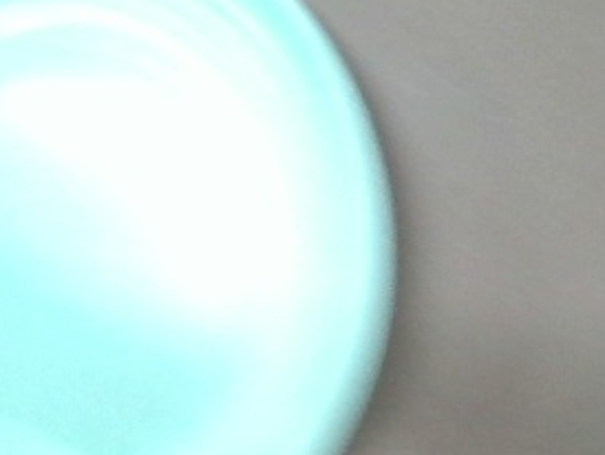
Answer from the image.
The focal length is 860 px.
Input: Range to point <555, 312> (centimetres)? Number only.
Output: 23.1
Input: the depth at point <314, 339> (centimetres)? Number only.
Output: 22.6
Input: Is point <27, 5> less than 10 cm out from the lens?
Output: Nope
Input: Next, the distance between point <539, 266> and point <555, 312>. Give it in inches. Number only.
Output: 0.5
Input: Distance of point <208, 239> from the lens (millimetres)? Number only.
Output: 242
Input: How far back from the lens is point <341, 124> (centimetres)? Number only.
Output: 21.9
